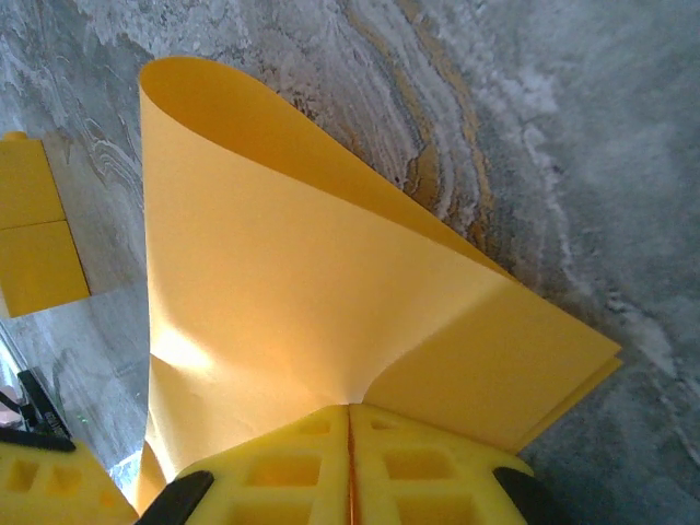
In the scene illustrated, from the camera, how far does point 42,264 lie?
0.651 ft

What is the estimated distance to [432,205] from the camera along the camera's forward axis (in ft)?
0.22

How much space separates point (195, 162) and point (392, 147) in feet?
0.15

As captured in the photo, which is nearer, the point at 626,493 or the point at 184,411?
the point at 626,493

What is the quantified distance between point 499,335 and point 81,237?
0.20 metres

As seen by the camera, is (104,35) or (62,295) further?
(62,295)

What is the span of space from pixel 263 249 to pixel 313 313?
0.02 meters

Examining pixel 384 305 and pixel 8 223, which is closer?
pixel 384 305

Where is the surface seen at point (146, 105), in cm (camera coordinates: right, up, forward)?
(-4.5, 3.5, 9.3)

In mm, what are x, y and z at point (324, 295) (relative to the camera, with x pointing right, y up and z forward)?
(-5, -6, 83)

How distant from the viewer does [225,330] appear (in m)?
0.11

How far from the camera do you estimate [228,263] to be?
9.9 cm

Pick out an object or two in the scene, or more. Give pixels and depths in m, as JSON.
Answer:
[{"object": "paper", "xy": [284, 307], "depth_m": 0.092}]

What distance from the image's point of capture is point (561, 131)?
0.05m

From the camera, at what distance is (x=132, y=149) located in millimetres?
133

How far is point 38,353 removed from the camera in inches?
14.15

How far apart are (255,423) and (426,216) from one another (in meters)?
0.08

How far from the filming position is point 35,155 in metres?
0.19
